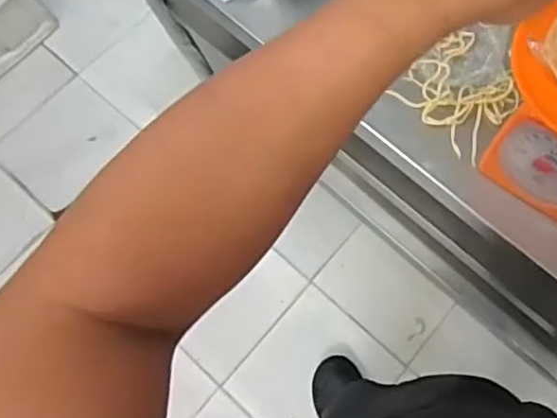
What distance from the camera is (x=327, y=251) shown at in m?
1.496

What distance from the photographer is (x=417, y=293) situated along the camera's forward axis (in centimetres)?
139.9

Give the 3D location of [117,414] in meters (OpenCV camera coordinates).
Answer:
(-0.059, 0.078, 0.262)

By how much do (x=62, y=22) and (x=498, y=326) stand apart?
1.550 m

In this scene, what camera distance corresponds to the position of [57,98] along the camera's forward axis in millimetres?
1813

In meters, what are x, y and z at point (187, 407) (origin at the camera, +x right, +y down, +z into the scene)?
(-0.180, 0.428, 1.443)

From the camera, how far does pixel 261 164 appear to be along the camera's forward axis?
28.3 cm

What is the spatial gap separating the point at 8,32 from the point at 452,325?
1.487 m

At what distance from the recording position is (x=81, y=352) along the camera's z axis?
0.853 ft

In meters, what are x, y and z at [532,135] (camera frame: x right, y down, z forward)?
(0.235, -0.067, 0.506)

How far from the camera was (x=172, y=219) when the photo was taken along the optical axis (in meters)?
0.284

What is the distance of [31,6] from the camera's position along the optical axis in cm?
184.9

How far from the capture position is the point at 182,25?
4.063ft

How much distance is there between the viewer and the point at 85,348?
0.858ft

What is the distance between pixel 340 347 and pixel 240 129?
1.241m

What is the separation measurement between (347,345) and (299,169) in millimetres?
1210
